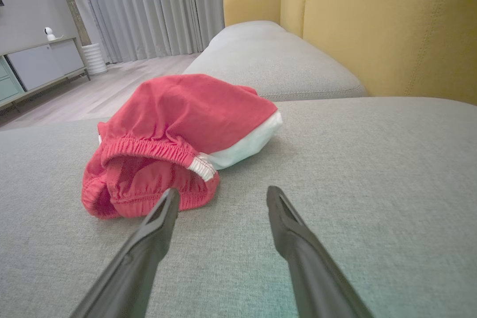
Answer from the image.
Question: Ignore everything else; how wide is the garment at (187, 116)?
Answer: The true width of the garment at (187, 116) is 4.0 in.

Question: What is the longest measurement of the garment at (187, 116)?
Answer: Lengthwise, the garment at (187, 116) comes in at around 6.4 in.

